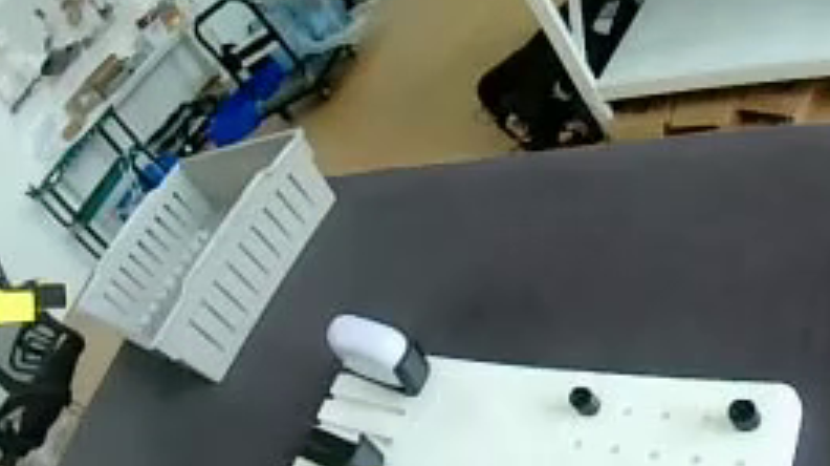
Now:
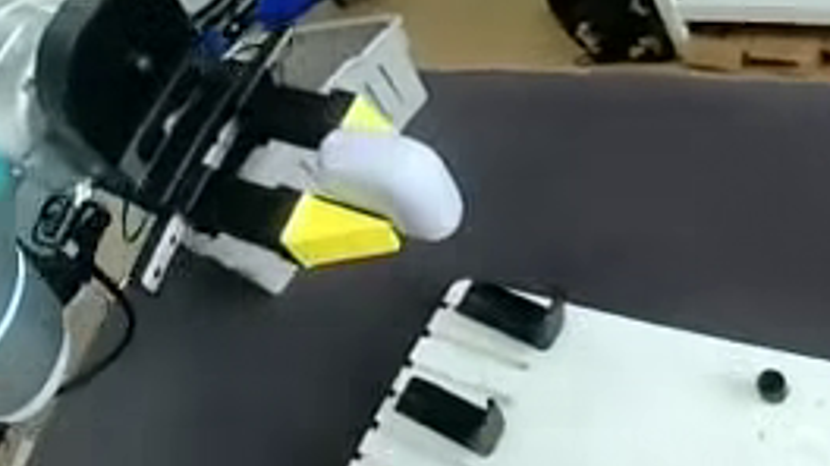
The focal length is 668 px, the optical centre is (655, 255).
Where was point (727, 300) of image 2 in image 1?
[559, 335]
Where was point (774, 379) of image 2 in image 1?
[584, 394]
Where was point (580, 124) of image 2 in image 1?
[452, 204]
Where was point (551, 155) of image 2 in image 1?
[429, 234]
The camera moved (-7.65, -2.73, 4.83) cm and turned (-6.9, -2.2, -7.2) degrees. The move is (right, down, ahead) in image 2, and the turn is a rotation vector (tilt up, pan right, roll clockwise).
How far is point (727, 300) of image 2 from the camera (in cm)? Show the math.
Same point in image 1: (559, 335)
Lens distortion: small
With the camera's turn undone = (559, 335) rotated by (6.9, 2.2, 7.2) degrees = (581, 243)
Disparity in x = 581 − 727 = -146 px
Pixels from centre = 581 − 655 = -74 px
Depth = (focal length × move right − pixels from centre × move ahead) ÷ disparity = (668 × (-7.65) − (-74) × 4.83) ÷ (-146) = (-5110.2 − (-357.42)) ÷ (-146) = -4752.78 ÷ (-146) = 32.6 cm
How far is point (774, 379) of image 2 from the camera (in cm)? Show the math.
Same point in image 1: (584, 394)
Lens distortion: small
With the camera's turn undone = (584, 394) rotated by (6.9, 2.2, 7.2) degrees = (599, 303)
Disparity in x = 599 − 774 = -175 px
Pixels from centre = 599 − 655 = -56 px
Depth = (focal length × move right − pixels from centre × move ahead) ÷ disparity = (668 × (-7.65) − (-56) × 4.83) ÷ (-175) = (-5110.2 − (-270.48)) ÷ (-175) = -4839.72 ÷ (-175) = 27.7 cm
